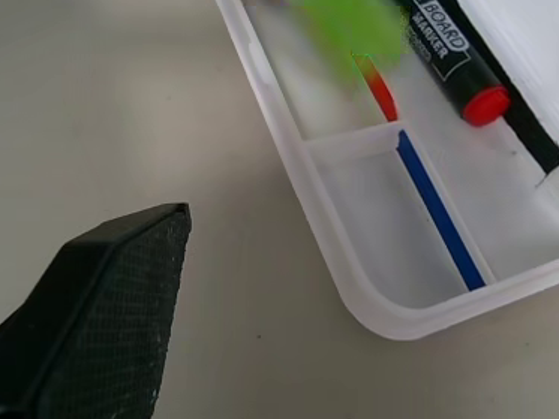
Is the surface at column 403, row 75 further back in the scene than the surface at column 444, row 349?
Yes.
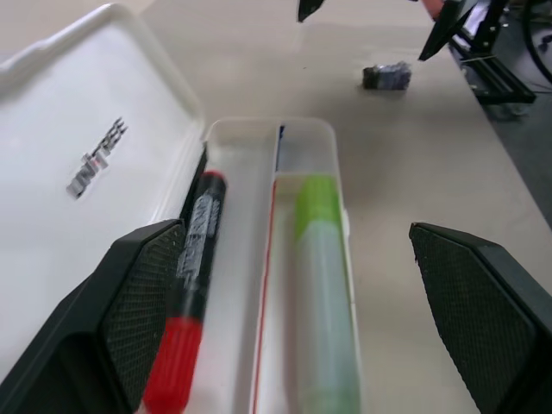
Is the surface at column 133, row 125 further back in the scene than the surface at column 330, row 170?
No.
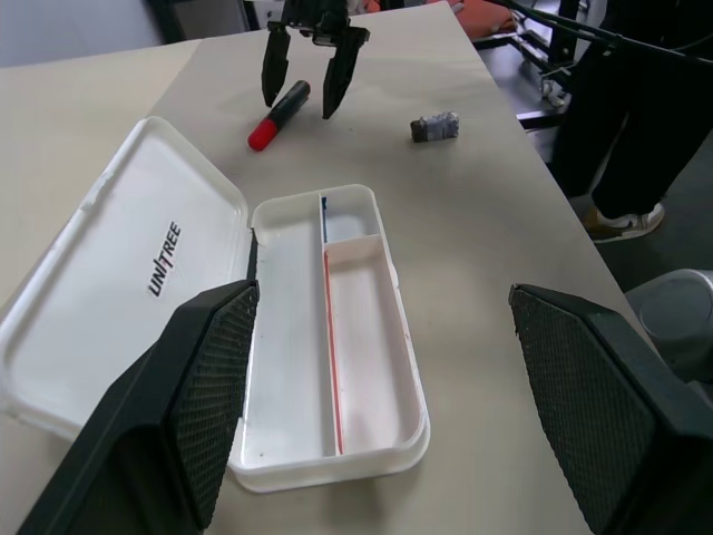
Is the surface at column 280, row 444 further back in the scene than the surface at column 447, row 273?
No.
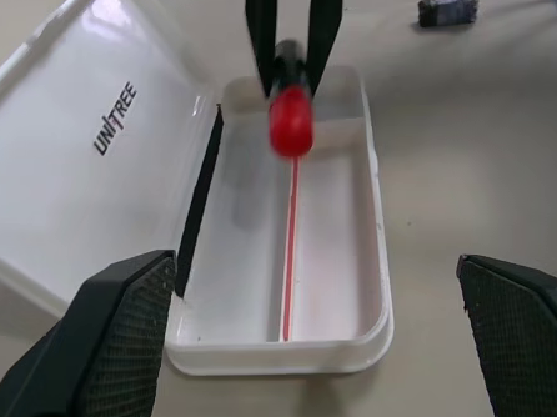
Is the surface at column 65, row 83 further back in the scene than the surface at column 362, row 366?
Yes.
